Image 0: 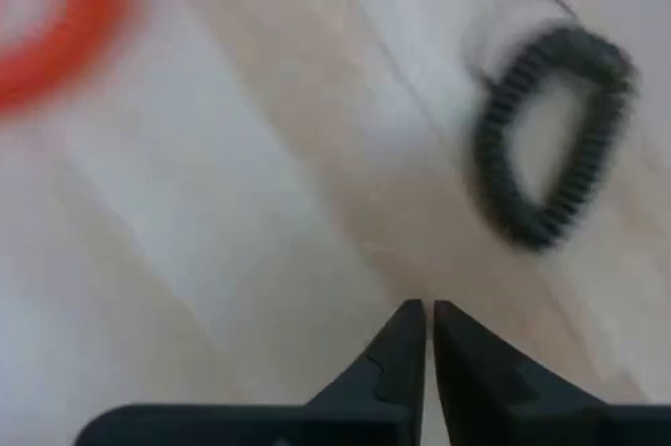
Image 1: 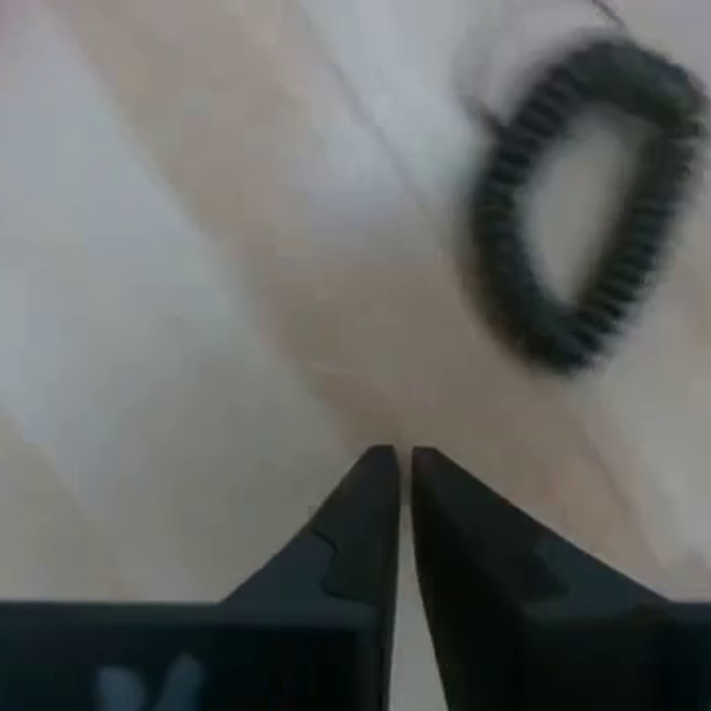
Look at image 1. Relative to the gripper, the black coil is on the right.
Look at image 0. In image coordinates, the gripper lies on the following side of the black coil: left.
